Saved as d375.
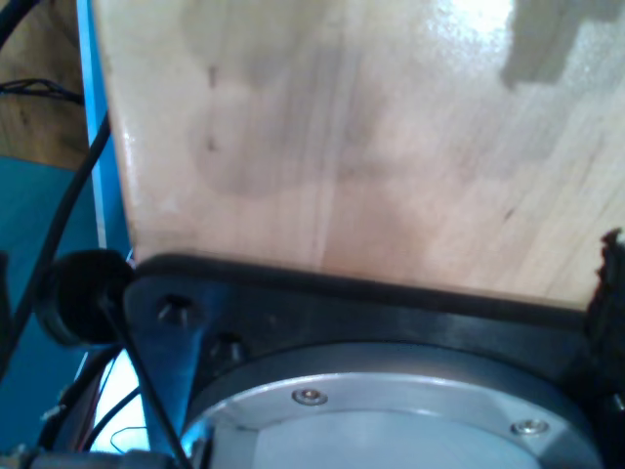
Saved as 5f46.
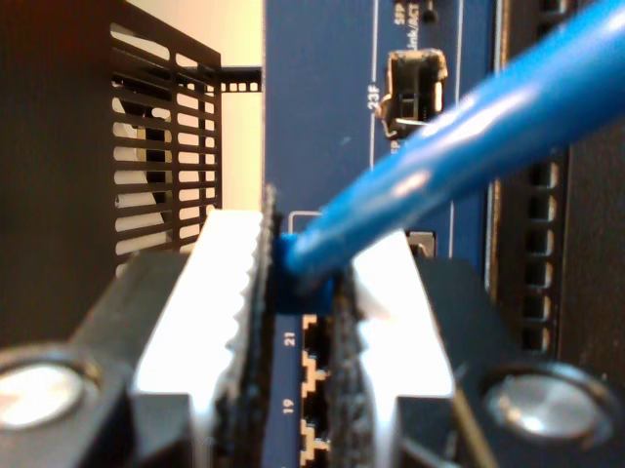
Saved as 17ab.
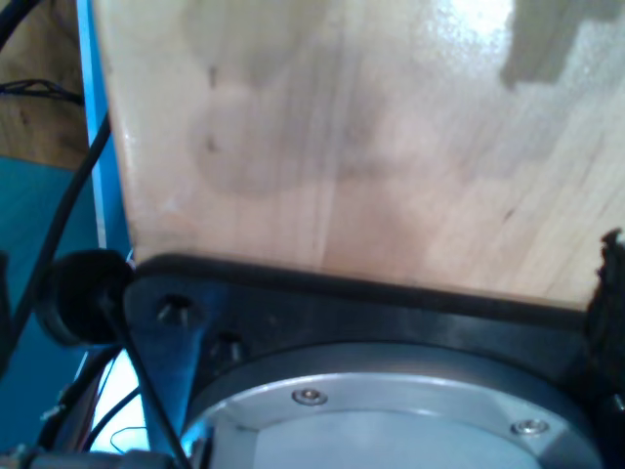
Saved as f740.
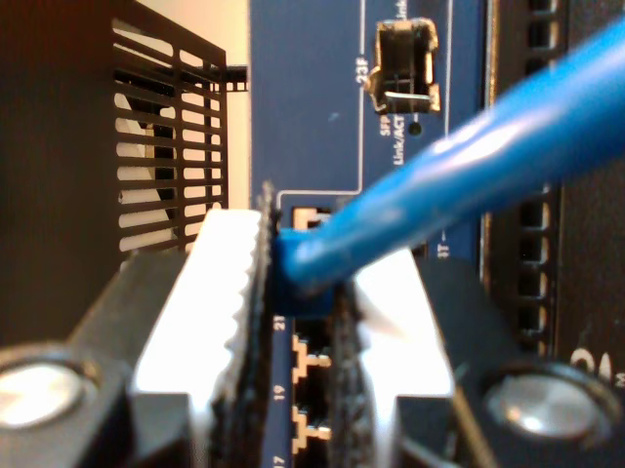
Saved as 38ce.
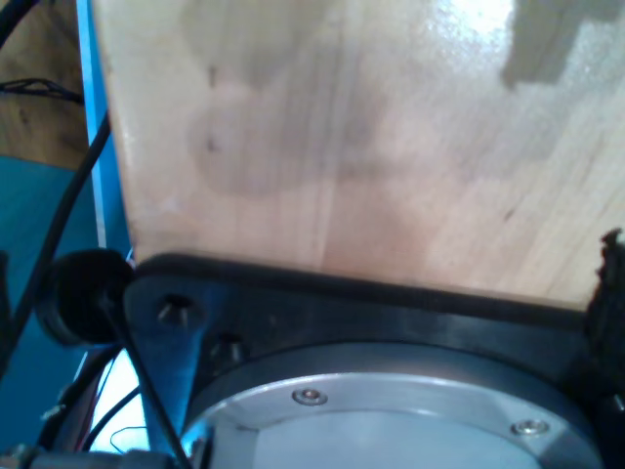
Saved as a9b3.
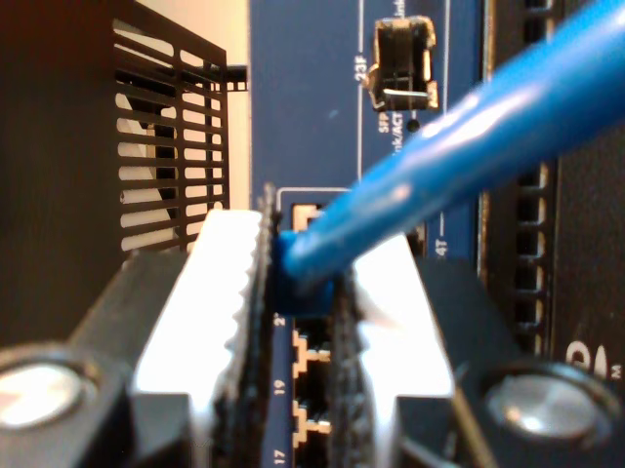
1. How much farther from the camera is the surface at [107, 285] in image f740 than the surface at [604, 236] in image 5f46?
238 millimeters.
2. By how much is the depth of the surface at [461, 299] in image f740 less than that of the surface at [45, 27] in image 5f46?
195 millimeters.
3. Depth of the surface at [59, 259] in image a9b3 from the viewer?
294 millimeters.
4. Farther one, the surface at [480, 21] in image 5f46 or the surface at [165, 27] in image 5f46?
The surface at [165, 27] in image 5f46.
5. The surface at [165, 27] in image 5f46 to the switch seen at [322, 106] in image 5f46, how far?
317 millimeters.
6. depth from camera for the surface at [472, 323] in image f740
76 millimeters.
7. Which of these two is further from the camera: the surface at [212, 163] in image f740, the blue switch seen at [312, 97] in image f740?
The surface at [212, 163] in image f740.
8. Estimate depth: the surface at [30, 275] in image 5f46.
278 millimeters.
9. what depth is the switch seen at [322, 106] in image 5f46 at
113 millimeters.
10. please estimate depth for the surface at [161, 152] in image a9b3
392 millimeters.
